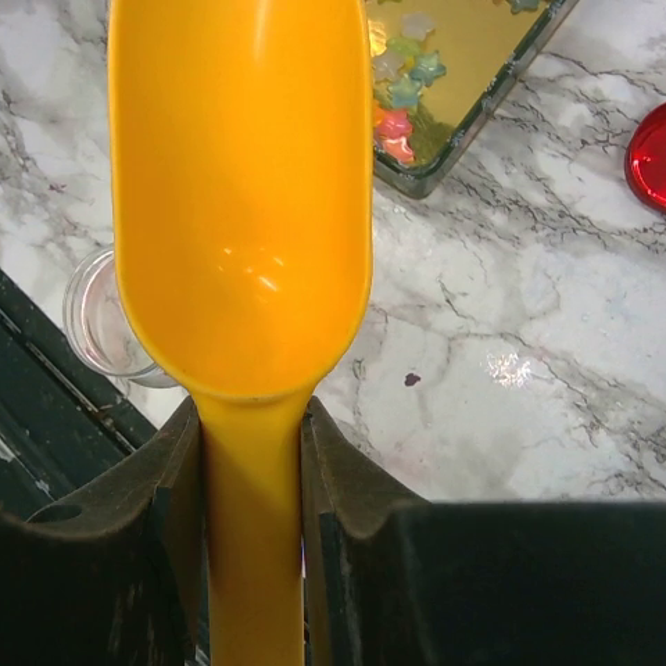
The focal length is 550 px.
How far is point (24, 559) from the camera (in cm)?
4.3
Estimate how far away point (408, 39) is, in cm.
33.5
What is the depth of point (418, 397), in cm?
33.2
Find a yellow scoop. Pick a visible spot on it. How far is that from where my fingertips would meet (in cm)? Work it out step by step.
Where the fingertips would meet: pixel (259, 408), depth ≈ 14.9 cm
Yellow scoop: pixel (240, 97), depth ≈ 13.2 cm
Forward = object depth − fingertip depth = 13.2 − 14.9 = -1.7 cm
Right of the fingertips ≈ -0.4 cm
Down from the fingertips ≈ -7.8 cm
Straight-line distance = √(forward² + right² + down²) = √((-1.7)² + (-0.4)² + (-7.8)²) = 8.0 cm
